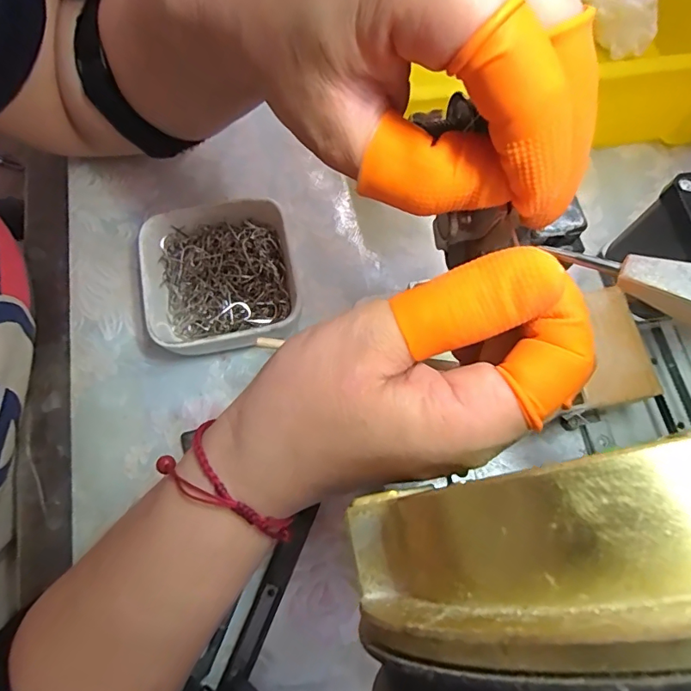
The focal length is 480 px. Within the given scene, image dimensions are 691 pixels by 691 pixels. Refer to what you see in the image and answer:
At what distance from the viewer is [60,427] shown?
0.257 m

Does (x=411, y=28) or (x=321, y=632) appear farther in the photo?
(x=321, y=632)

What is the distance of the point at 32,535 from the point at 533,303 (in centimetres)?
25.7

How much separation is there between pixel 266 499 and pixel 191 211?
185mm

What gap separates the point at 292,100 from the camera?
124mm

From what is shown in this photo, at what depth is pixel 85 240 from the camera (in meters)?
0.293

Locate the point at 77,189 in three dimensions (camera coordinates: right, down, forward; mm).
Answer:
(-170, -99, 305)

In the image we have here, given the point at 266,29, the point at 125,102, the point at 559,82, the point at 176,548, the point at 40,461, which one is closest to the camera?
the point at 559,82

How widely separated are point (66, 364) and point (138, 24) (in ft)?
0.585

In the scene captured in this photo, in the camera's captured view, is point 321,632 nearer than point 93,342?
Yes

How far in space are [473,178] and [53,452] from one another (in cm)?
24.8

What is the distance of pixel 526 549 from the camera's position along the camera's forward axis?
0.246ft

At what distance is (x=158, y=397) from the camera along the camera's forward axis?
262mm

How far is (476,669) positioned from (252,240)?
0.239 metres

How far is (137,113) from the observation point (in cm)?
22.4

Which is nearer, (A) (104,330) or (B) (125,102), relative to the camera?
(B) (125,102)

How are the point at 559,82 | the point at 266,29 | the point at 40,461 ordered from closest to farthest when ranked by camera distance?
the point at 559,82
the point at 266,29
the point at 40,461

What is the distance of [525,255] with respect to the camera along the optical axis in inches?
4.85

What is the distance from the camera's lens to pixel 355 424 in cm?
12.3

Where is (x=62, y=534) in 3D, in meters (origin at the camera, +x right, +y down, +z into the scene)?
(-0.141, 0.094, 0.239)

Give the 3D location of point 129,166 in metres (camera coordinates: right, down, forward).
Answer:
(-0.139, -0.115, 0.308)

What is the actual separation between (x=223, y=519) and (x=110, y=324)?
17.9cm

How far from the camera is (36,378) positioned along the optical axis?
26.2 cm
